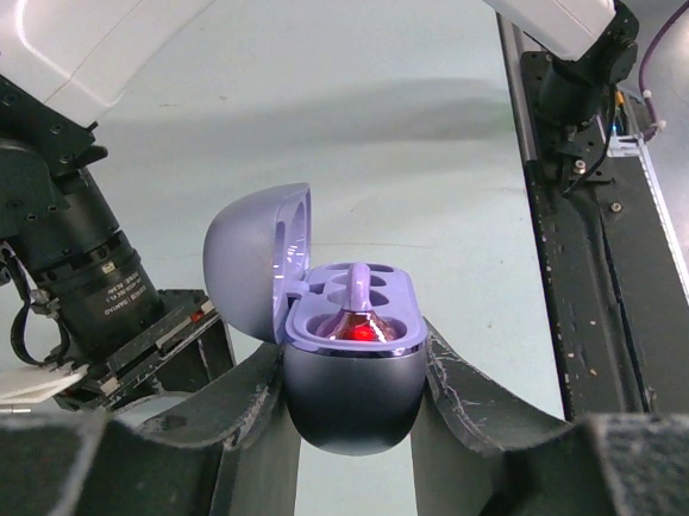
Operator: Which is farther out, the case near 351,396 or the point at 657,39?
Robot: The point at 657,39
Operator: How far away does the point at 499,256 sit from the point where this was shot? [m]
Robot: About 0.469 m
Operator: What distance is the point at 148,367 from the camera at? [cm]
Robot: About 30.7 cm
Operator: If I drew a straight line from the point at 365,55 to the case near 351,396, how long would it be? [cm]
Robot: About 59.9 cm
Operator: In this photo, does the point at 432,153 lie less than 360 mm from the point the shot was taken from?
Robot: Nope
